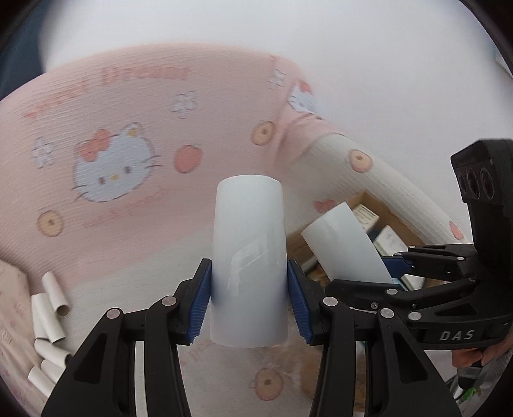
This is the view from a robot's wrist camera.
- more remote of the pink cartoon-cat blanket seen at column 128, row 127 and the cardboard box: The cardboard box.
- more remote of the cream bolster and the white cardboard tube: The cream bolster.
- the white cardboard tube - width: 4.4 cm.
